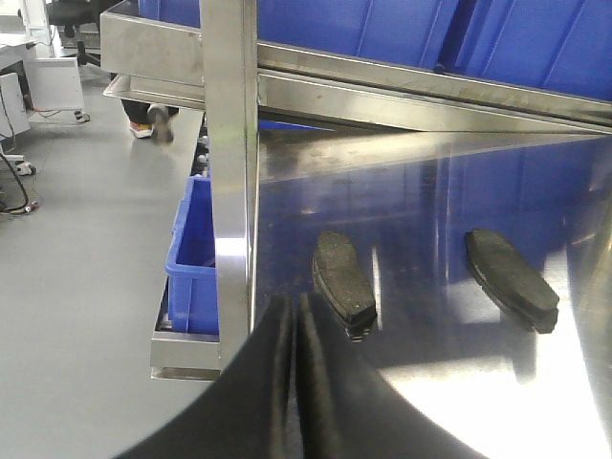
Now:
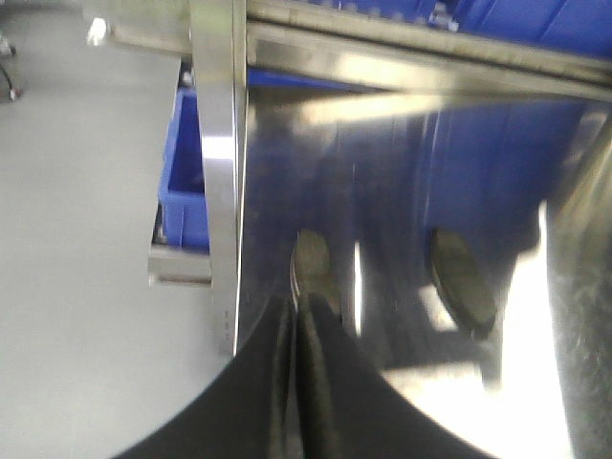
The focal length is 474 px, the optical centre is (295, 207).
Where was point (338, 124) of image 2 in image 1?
[352, 156]
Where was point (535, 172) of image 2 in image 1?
[565, 188]
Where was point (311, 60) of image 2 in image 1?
[321, 101]
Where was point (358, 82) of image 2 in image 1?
[368, 122]
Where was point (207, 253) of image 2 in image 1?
[216, 336]
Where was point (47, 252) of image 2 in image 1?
[45, 359]
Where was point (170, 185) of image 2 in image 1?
[178, 259]
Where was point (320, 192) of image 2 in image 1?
[339, 205]
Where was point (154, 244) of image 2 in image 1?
[158, 330]
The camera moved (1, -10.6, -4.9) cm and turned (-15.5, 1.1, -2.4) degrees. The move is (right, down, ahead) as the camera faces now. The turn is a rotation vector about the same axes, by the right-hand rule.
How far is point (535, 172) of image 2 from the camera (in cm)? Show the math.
Match in image 1: (565, 188)
Lens distortion: small
Without the rotation = (565, 188) rotated by (15.5, -1.1, 2.4) degrees = (568, 68)
Disparity in y = 68 - 172 = -104 px
Pixels from centre = 68 - 207 = -139 px
Depth = (focal length * move down - pixels from centre * move ahead) / disparity = (474 * (-10.6) - (-139) * (-4.9)) / (-104) = (-5024.4 - 681.1) / (-104) = -5705.5 / (-104) = 54.9 cm
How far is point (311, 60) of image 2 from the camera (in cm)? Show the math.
Match in image 1: (321, 101)
Lens distortion: small
Without the rotation = (321, 101) rotated by (15.5, -1.1, 2.4) degrees = (322, -45)
Disparity in y = -45 - 60 = -105 px
Pixels from centre = -45 - 207 = -252 px
Depth = (focal length * move down - pixels from centre * move ahead) / disparity = (474 * (-10.6) - (-252) * (-4.9)) / (-105) = (-5024.4 - 1234.8) / (-105) = -6259.2 / (-105) = 59.6 cm
